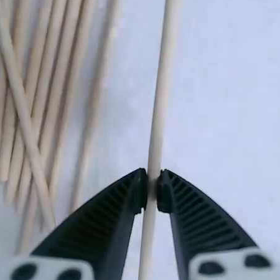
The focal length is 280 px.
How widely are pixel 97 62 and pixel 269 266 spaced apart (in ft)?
0.457

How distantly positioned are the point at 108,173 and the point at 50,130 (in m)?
0.046

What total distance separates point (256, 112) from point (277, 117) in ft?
0.055

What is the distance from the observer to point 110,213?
0.339 ft

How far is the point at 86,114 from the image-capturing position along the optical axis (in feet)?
0.580

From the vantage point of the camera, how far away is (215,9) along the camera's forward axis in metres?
0.172

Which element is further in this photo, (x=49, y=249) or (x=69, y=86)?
(x=69, y=86)

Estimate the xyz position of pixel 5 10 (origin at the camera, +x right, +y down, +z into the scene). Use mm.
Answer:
(-74, -71, 158)

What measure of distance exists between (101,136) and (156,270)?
108mm

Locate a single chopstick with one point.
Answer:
(163, 95)

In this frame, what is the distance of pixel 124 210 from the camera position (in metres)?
0.106

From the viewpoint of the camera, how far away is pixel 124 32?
168mm

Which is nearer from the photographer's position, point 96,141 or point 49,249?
point 49,249

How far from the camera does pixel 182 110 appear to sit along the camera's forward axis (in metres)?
0.184

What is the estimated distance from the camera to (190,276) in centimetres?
7.4

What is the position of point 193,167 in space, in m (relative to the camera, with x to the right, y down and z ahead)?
(0.037, 0.019, 0.195)

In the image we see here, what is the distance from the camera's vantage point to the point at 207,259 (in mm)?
79
